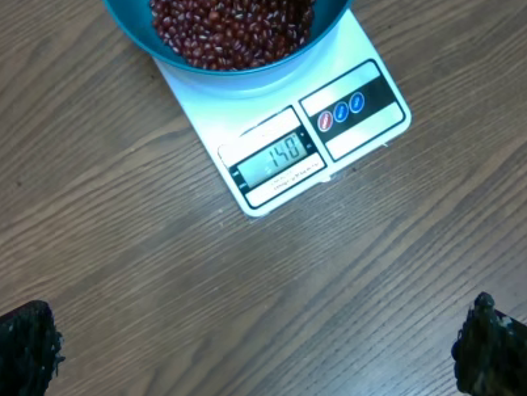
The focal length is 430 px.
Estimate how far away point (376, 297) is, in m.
0.34
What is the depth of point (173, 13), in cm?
30.3
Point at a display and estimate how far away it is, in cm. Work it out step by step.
Position in the image: (286, 152)
Endpoints: (244, 177), (301, 143)
Apparent span = √((301 - 244)² + (177 - 143)²) = 66 px
Actual span ≈ 5.2 cm
Distance = focal length × actual span / apparent span = 430 × 5.2 / 66 = 33.9 cm
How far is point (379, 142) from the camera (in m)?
0.34
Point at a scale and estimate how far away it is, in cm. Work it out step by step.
Position in the image: (289, 121)
Endpoints: (204, 143), (372, 46)
Apparent span = √((372 - 204)² + (143 - 46)²) = 194 px
Actual span ≈ 15.2 cm
Distance = focal length × actual span / apparent span = 430 × 15.2 / 194 = 33.7 cm
